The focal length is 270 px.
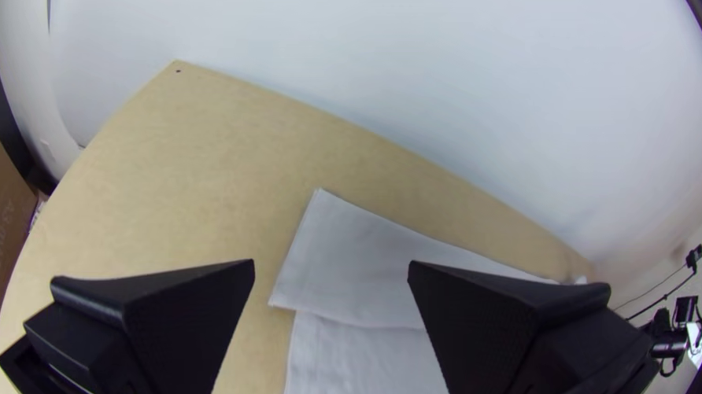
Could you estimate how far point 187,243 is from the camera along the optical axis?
0.197 meters

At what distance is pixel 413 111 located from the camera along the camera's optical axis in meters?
0.382

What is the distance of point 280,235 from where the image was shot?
0.243m

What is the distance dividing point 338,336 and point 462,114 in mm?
345

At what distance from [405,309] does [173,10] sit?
479mm

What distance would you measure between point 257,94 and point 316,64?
0.089 m

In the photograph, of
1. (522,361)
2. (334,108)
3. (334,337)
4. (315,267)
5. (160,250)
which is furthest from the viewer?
(334,108)

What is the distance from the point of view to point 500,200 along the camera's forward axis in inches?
20.29

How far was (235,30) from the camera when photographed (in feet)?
0.937

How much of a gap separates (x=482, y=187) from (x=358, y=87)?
312mm

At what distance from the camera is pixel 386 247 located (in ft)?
0.952

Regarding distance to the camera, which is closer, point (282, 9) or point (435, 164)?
point (282, 9)

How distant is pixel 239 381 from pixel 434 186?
0.349 metres

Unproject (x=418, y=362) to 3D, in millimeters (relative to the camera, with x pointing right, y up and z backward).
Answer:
(70, -165, -229)

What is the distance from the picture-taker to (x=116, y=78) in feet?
1.048

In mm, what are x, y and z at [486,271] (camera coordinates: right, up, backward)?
(196, -106, -345)

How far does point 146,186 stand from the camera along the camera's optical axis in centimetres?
20.1

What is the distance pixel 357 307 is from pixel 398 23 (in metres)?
0.321

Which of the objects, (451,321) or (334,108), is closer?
(451,321)

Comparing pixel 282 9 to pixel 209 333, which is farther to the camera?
pixel 282 9

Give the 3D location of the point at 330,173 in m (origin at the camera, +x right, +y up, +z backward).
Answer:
(-0.023, 0.027, -0.313)

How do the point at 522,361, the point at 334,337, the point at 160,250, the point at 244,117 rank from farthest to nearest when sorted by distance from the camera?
the point at 244,117
the point at 334,337
the point at 160,250
the point at 522,361

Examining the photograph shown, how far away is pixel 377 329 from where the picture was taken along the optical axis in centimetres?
23.3
